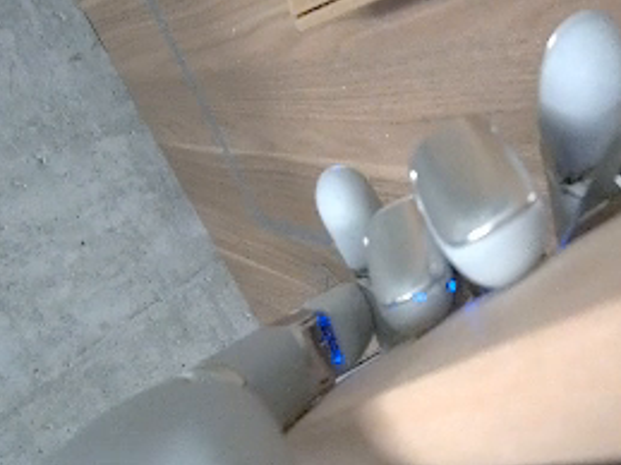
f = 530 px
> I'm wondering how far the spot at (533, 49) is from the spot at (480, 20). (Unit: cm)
About 3.5 cm, straight-line.
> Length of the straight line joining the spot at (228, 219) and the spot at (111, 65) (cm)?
24.0 cm
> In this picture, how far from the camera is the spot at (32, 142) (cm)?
That's 80.1 cm.
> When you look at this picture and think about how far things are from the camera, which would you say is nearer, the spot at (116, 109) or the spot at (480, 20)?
The spot at (480, 20) is closer to the camera.
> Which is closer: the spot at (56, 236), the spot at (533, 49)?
The spot at (533, 49) is closest.
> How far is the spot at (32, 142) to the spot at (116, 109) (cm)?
Best guess: 11.0 cm.
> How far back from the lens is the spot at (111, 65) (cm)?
About 83.9 cm.
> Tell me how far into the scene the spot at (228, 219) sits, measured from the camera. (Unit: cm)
It's 81.8 cm away.
